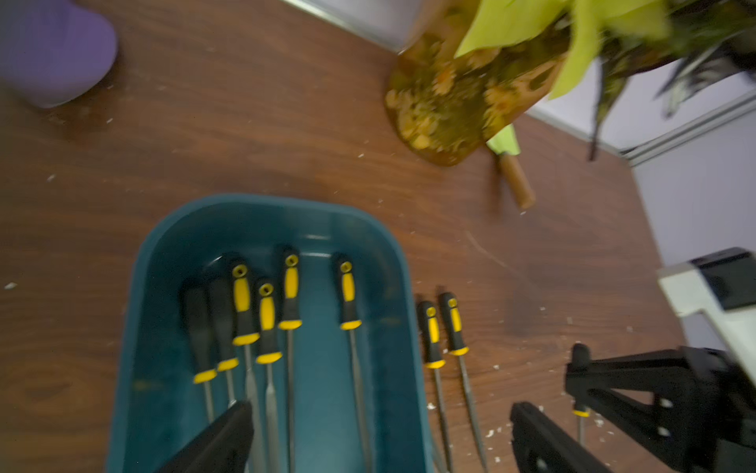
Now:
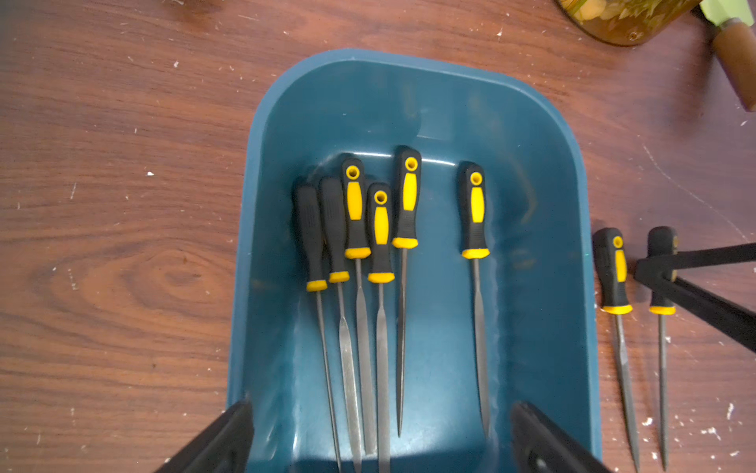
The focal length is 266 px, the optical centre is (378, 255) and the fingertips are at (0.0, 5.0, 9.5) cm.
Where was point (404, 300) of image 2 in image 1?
[292, 374]
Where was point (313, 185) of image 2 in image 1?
[201, 286]
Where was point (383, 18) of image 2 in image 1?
[268, 142]
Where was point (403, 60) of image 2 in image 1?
[276, 200]
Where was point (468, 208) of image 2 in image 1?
[341, 290]
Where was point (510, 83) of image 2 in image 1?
[354, 213]
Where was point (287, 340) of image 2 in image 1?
[173, 434]
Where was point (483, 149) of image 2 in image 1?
[349, 244]
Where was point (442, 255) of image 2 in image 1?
[324, 328]
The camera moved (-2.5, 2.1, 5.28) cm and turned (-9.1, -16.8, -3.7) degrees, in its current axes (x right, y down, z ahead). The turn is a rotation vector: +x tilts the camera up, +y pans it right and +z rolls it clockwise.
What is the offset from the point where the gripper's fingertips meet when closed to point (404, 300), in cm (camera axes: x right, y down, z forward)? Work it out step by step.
In image 1: (292, 374)
Lens distortion: small
With the camera's turn undone = (292, 374) rotated by (9.1, 16.8, 3.7) degrees = (370, 319)
Disparity in x = 370 - 404 = -34 px
Pixels from centre = 370 - 378 = -8 px
Depth = (focal length × move right - pixels from centre × move ahead) / disparity = (266 × (-2.5) - (-8) × 5.28) / (-34) = (-665 - (-42.24)) / (-34) = -622.76 / (-34) = 18.3 cm
Right of the camera ≈ 1.8 cm
Down from the camera ≈ 2.9 cm
From the fingertips = (right, down, depth) - fingertips = (1.8, 2.9, 18.3) - (0.0, 5.0, 9.5) = (1.8, -2.1, 8.8) cm
If I closed now, would that point be between the fingertips? no
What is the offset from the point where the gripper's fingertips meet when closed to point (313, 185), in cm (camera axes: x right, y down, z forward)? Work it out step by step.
In image 1: (201, 286)
Lens distortion: small, but non-square pixels can throw off triangulation
Depth ≈ 16.4 cm
Right of the camera ≈ -4.0 cm
Down from the camera ≈ -4.1 cm
From the fingertips = (right, down, depth) - fingertips = (-4.0, -4.1, 16.4) - (0.0, 5.0, 9.5) = (-4.0, -9.1, 6.9) cm
If I closed now, would that point be between the fingertips? no
